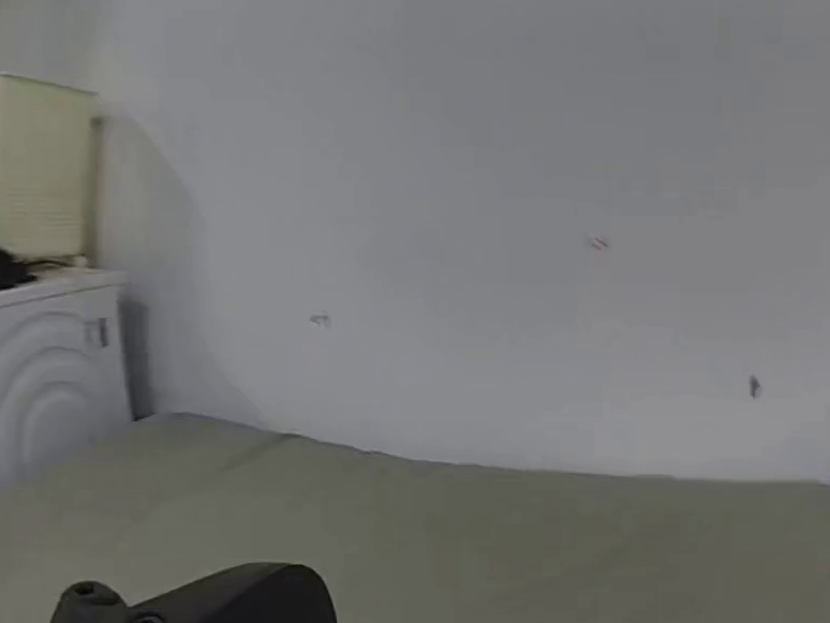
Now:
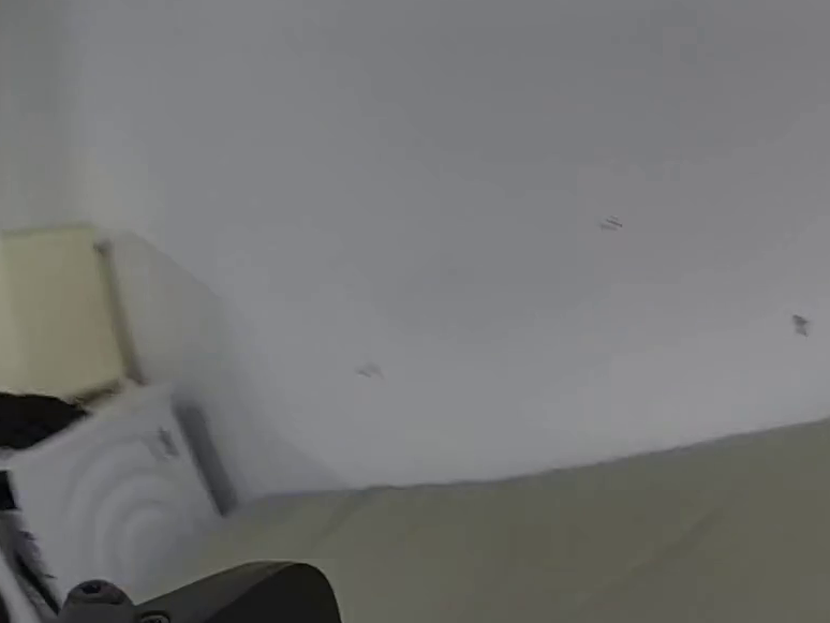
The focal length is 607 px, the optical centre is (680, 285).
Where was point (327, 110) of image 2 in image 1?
[354, 53]
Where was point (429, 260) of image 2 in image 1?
[411, 226]
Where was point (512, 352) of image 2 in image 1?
[467, 339]
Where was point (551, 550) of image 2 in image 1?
[460, 542]
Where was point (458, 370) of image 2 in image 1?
[409, 342]
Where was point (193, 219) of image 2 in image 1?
[193, 119]
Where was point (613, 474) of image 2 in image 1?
[536, 484]
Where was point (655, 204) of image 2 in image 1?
[645, 233]
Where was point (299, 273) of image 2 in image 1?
[281, 203]
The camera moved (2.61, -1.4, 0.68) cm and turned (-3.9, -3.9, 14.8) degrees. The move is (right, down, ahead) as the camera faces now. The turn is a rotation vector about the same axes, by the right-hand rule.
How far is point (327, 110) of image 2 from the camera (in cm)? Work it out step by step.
Same point in image 1: (354, 53)
Lens distortion: too large to triangulate
Estimated depth ≈ 117.5 cm
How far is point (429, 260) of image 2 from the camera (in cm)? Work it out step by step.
Same point in image 1: (411, 226)
Lens distortion: too large to triangulate
Estimated depth ≈ 123.3 cm
